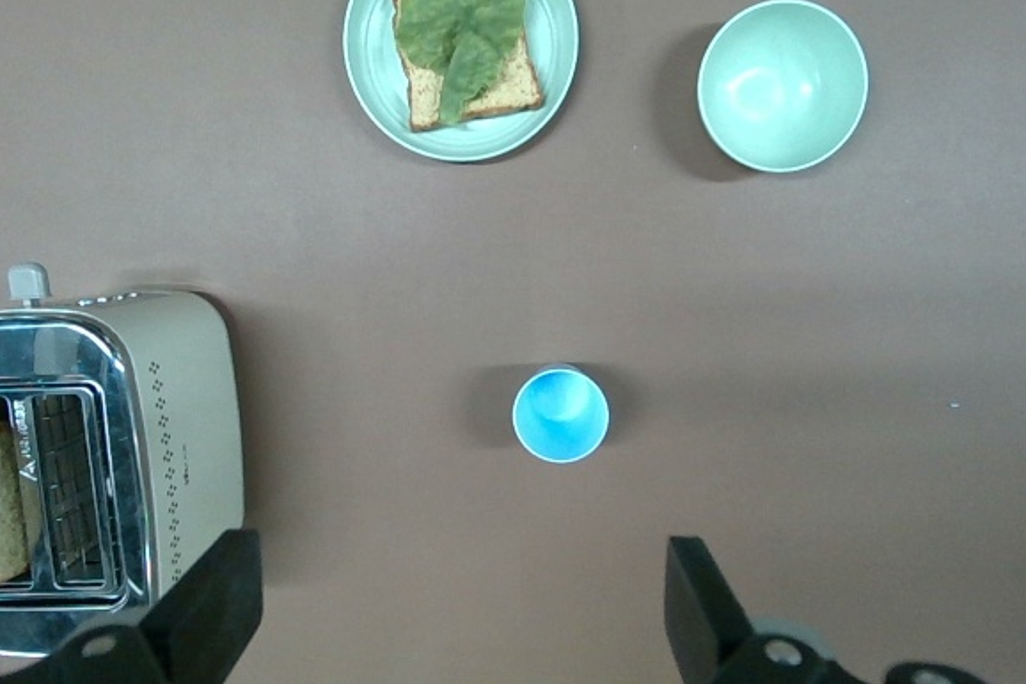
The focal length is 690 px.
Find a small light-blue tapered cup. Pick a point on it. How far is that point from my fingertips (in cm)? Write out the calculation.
Where the fingertips would meet: pixel (464, 573), depth ≈ 16.4 cm
Small light-blue tapered cup: pixel (560, 404), depth ≈ 62.2 cm
Ahead = object depth - fingertip depth = 62.2 - 16.4 = 45.8 cm
Right of the fingertips ≈ 5.7 cm
Down from the fingertips ≈ 2.0 cm
Straight-line distance = √(ahead² + right² + down²) = √(45.8² + 5.7² + 2.0²) = 46.2 cm
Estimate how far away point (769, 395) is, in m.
0.633
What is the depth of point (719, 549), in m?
0.652
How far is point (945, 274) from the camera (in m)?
0.616
